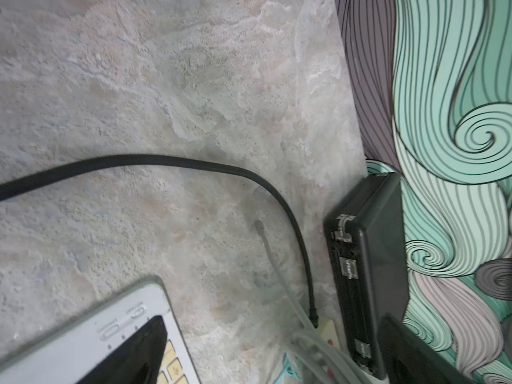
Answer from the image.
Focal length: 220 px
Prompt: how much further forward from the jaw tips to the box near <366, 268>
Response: Approximately 17.3 cm.

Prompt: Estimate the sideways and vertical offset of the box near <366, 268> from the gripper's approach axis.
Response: Move 13.4 cm to the right and 13.8 cm down.

